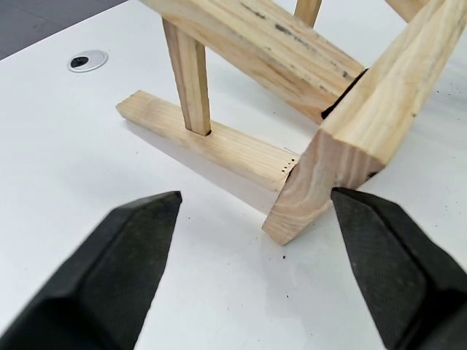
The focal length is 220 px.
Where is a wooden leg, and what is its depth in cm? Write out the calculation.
Pixel: (359, 138)
Endpoints: (345, 98), (399, 144)
Size in pixels = √((399 − 345)² + (144 − 98)²) = 71 px
Physical size ≈ 2.8 cm
Depth = focal length × physical size / size in pixels = 220 × 2.8 / 71 = 8.7 cm
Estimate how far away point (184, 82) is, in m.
0.194
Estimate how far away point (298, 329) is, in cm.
16.3
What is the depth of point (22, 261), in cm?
18.9
